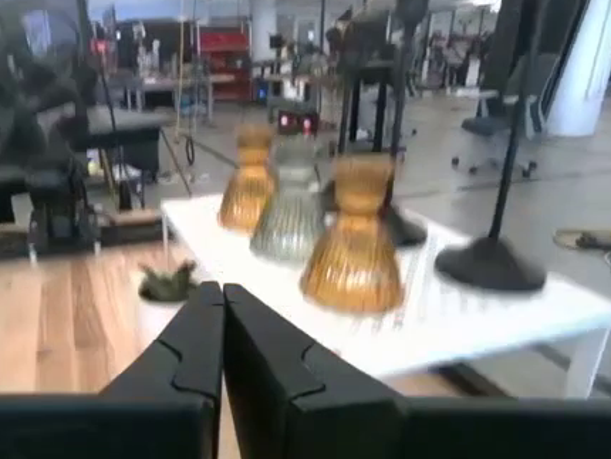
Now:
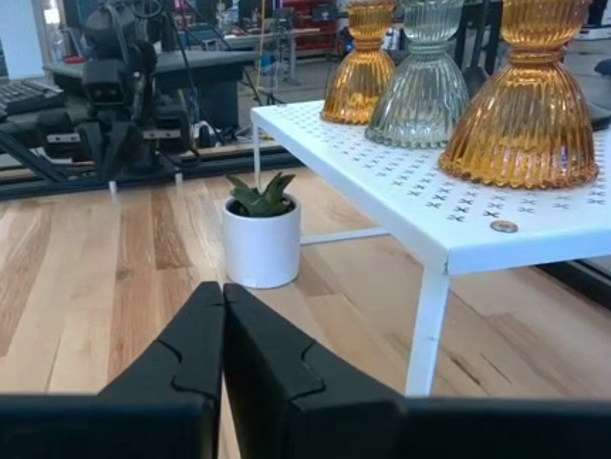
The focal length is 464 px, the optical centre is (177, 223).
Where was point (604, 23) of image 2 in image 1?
[468, 84]
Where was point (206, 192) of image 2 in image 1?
[123, 262]
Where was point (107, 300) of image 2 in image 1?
[28, 384]
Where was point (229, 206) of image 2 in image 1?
[141, 291]
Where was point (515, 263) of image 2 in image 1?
hidden
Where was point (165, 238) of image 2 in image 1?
[84, 312]
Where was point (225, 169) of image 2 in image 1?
[142, 238]
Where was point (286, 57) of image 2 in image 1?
[204, 100]
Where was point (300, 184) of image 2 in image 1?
hidden
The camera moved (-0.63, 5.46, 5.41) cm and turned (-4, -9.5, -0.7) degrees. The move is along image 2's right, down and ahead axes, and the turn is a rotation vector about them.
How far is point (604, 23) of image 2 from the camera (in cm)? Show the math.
Same point in image 1: (468, 84)
Lens distortion: small
With the camera's turn undone = (468, 84) rotated by (4, 9.5, 0.7) degrees = (601, 31)
Shift in y = 31 - 23 = 8 px, too small to triangulate
Depth by eye: about 456.9 cm
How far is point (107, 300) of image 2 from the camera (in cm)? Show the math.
Same point in image 1: (28, 384)
Lens distortion: small
With the camera's turn undone = (28, 384) rotated by (4, 9.5, 0.7) degrees = (110, 342)
Shift in y = 342 - 300 = 42 px
Pixels from centre = 342 - 223 = 119 px
Depth = (focal length * move down - pixels from centre * move ahead) / shift = (464 * 5.46 - 119 * 5.41) / 42 = (2533.44 - 643.79) / 42 = 1889.65 / 42 = 45.0 cm
